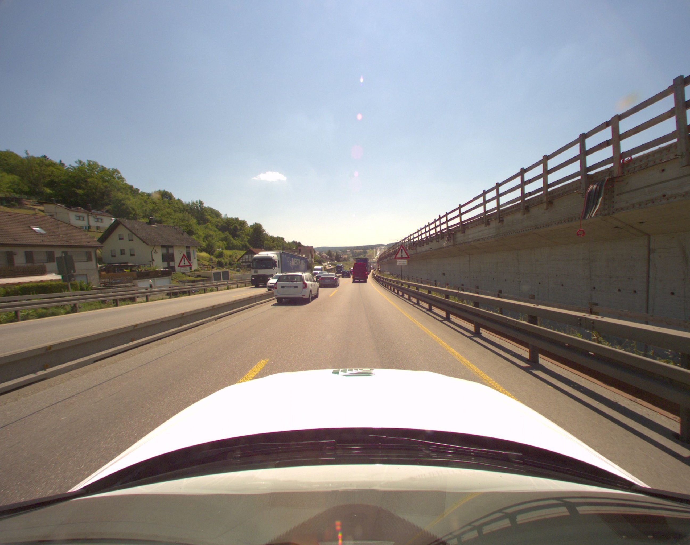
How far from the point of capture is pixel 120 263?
48457 mm

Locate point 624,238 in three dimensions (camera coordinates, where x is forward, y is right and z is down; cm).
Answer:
(716, 762, -90)

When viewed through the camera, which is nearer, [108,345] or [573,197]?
[108,345]

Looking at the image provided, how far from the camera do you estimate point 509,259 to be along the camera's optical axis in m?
12.4

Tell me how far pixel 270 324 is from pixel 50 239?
3818cm

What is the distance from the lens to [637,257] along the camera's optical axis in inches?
270

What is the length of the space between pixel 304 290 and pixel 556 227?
973 cm

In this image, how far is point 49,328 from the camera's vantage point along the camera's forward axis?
8.00 metres

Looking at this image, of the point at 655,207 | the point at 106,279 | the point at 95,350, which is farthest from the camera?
the point at 106,279

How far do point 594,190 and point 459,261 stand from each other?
12.1 metres

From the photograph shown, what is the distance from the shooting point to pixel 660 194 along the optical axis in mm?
5478

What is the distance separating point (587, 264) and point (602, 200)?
2532mm

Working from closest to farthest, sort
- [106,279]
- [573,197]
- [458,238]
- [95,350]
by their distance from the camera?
1. [95,350]
2. [573,197]
3. [458,238]
4. [106,279]

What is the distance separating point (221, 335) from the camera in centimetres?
645

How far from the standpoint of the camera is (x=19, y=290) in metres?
23.4

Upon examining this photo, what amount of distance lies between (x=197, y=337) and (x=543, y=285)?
12.2 meters

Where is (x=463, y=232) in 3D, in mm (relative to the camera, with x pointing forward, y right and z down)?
(14776, 6516, -2194)

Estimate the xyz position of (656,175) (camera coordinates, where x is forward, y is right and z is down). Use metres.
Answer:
(5.51, 6.54, -2.01)

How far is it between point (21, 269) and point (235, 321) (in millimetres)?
32615

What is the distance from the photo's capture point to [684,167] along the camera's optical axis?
5034 mm

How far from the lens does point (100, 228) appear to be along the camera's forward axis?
2597 inches

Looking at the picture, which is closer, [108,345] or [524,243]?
[108,345]

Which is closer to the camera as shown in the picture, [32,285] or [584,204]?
[584,204]
